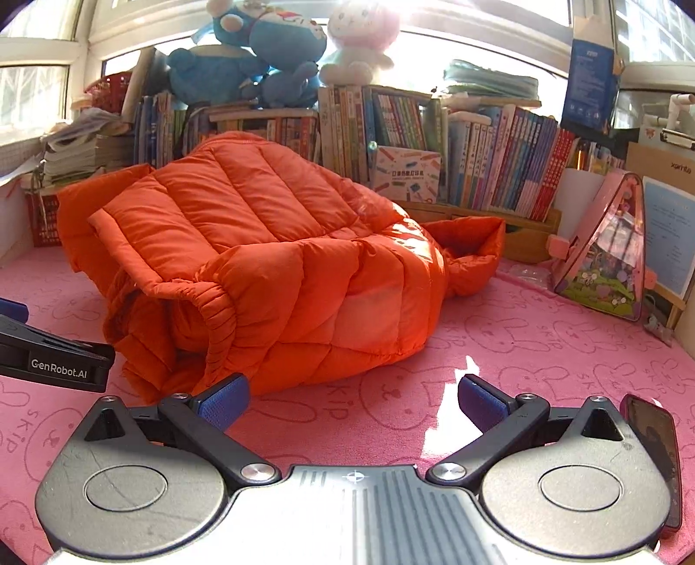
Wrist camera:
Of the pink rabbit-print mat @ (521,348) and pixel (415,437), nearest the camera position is pixel (415,437).
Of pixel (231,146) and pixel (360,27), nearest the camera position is pixel (231,146).
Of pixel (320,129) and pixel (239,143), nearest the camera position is pixel (239,143).
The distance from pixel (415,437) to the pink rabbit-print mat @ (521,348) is 189 mm.
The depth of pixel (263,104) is 505 mm.
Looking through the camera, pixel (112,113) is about 437 mm away.
